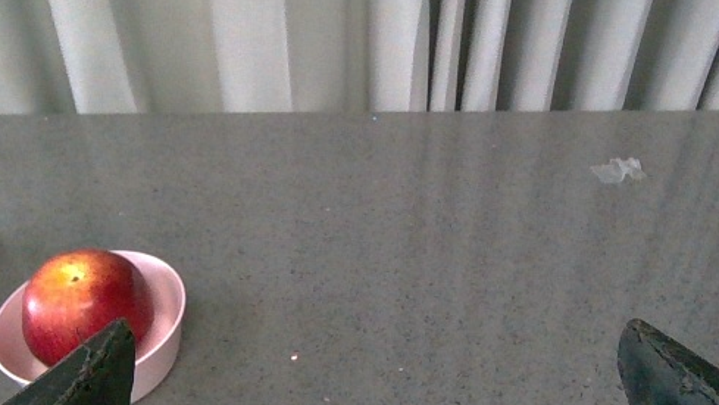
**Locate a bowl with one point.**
(165, 320)

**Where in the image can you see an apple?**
(81, 301)

